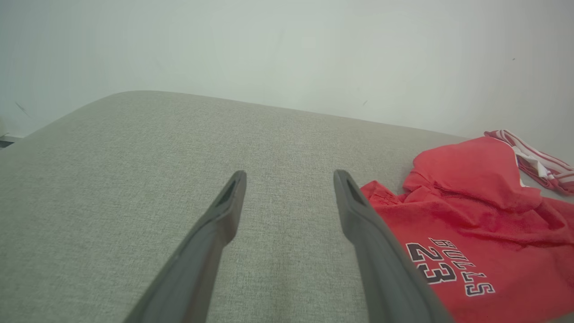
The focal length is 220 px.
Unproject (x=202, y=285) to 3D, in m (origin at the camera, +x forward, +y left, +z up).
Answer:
(0.063, 0.025, -0.034)

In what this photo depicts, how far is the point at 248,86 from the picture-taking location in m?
0.624

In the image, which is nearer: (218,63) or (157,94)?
(157,94)

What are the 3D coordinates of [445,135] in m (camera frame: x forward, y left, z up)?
(0.500, -0.377, 0.083)

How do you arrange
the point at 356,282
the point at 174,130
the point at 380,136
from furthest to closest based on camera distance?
the point at 380,136 > the point at 174,130 > the point at 356,282

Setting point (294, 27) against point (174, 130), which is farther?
point (294, 27)

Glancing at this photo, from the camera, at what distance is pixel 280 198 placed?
9.36 inches

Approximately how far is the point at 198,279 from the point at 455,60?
2.655 ft

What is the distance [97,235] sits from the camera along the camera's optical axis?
18.0 centimetres

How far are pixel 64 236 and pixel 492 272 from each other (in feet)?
1.264

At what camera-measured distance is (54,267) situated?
15.7cm

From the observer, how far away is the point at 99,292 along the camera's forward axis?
15.2 centimetres

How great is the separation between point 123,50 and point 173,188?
57.4cm

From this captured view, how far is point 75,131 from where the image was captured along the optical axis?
296 mm

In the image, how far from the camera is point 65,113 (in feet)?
2.112

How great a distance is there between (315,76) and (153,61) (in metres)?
0.452

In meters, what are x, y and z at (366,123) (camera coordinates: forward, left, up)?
(0.471, -0.176, 0.103)

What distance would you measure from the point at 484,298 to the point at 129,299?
28.3 centimetres

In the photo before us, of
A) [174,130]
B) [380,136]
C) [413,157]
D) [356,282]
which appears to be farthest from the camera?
[380,136]

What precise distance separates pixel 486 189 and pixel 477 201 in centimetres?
1.7

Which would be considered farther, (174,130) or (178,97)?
(178,97)

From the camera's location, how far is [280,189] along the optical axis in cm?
24.9

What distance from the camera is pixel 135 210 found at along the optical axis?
0.203 meters
